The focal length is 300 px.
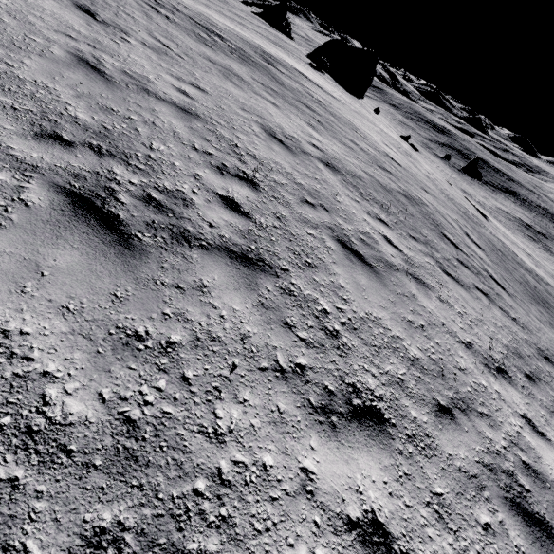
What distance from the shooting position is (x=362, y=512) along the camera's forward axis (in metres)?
2.46

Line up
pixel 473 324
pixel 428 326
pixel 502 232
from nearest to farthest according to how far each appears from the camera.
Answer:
pixel 428 326 < pixel 473 324 < pixel 502 232

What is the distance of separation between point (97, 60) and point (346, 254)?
19.8 feet

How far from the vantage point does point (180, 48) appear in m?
9.78

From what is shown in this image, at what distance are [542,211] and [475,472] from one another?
98879 mm

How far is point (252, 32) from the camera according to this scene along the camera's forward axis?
31.2m

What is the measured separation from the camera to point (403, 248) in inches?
291

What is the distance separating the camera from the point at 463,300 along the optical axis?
24.1 feet

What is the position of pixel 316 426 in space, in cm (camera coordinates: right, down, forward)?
(35, 135, 278)

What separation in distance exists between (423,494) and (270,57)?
23347 millimetres

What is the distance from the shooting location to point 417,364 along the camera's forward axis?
14.0ft

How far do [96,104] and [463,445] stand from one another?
687 cm

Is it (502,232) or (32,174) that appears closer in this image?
(32,174)

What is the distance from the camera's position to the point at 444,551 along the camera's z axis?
8.55ft

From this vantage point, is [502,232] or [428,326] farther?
[502,232]

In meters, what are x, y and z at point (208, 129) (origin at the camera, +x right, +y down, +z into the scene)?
(-1.39, -2.98, 6.04)

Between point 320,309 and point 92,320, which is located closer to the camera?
point 92,320

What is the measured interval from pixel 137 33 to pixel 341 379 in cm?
1080

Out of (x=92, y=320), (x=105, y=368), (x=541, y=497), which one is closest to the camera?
(x=105, y=368)

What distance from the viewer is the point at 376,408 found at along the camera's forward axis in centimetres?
331

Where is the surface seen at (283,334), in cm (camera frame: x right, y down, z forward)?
(6, 62, 333)

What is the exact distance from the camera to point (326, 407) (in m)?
2.98

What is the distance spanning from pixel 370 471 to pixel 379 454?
0.24 metres
